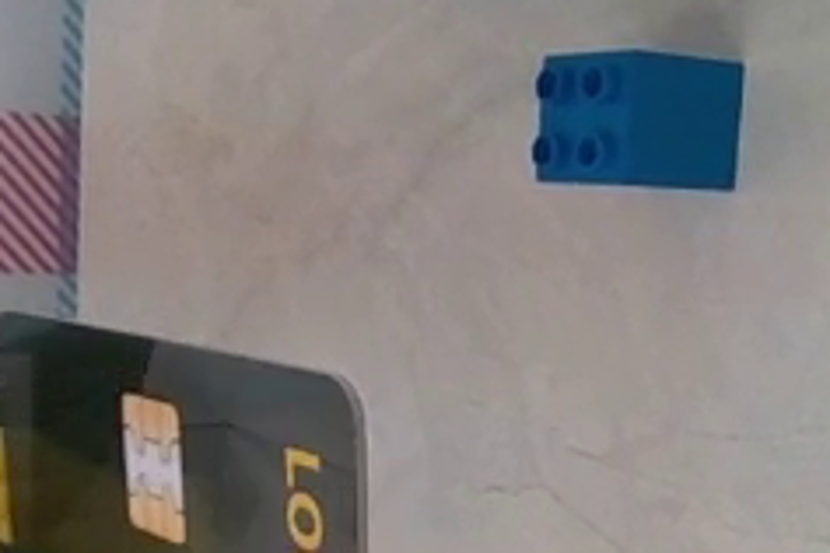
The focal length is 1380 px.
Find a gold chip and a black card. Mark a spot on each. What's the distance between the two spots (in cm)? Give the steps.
Gold chip: pixel (155, 474), depth: about 10.9 cm
Black card: pixel (215, 551), depth: about 10.5 cm
Offset across the image: about 0.8 cm
Depth offset = 10.9 - 10.5 = 0.4 cm
Distance = sqrt(offset across the image^2 + depth offset^2) = sqrt(0.8^2 + 0.4^2) = 0.9 cm
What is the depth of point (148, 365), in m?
0.108
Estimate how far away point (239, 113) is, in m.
0.557
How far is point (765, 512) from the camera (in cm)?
33.9
